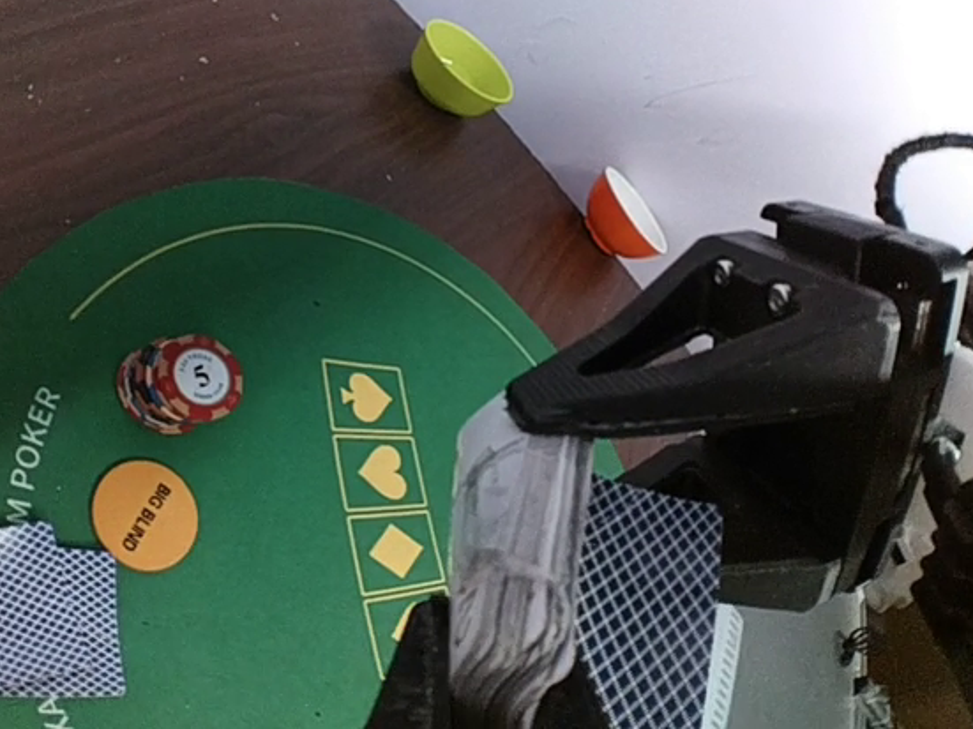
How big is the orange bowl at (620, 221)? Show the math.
Real span ~ 9.8 cm
Opposite edges: (595, 184), (645, 259)
Span in the image = sqrt((645 - 595)**2 + (259 - 184)**2) = 90 px
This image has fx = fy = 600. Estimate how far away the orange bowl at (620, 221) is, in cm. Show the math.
Distance = focal length * real span / span in the image = 600 * 9.8 / 90 = 65.3 cm
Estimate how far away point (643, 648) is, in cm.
9.4
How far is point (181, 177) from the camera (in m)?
0.318
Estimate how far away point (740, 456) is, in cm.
16.3
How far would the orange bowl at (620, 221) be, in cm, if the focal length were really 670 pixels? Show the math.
Distance = focal length * real span / span in the image = 670 * 9.8 / 90 = 73.0 cm
